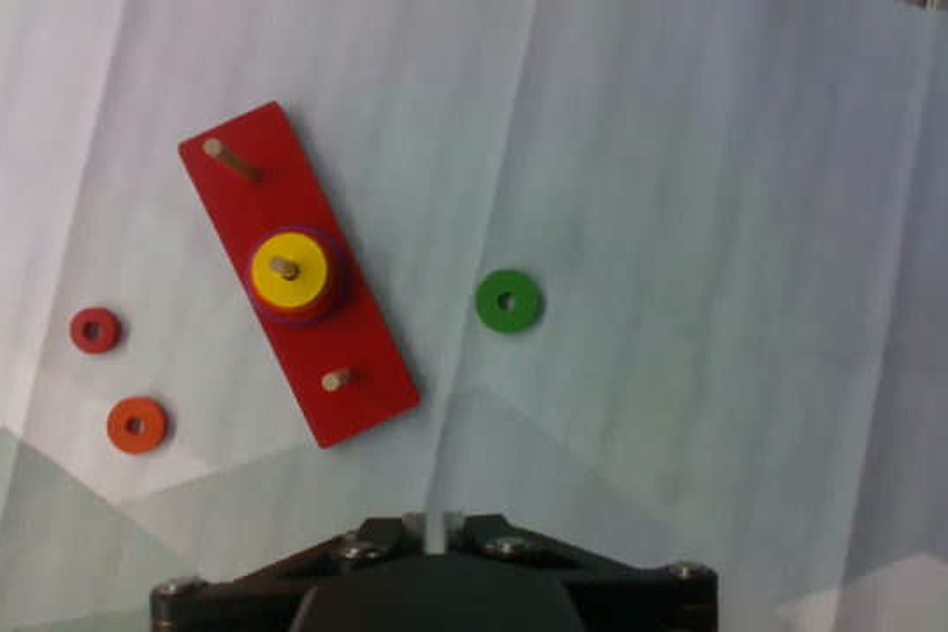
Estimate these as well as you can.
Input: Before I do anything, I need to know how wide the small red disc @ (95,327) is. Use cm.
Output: Best guess: 2.5cm.
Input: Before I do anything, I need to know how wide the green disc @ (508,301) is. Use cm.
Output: Best guess: 3.3cm.
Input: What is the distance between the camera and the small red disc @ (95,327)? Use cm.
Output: Estimated at 42.3cm.
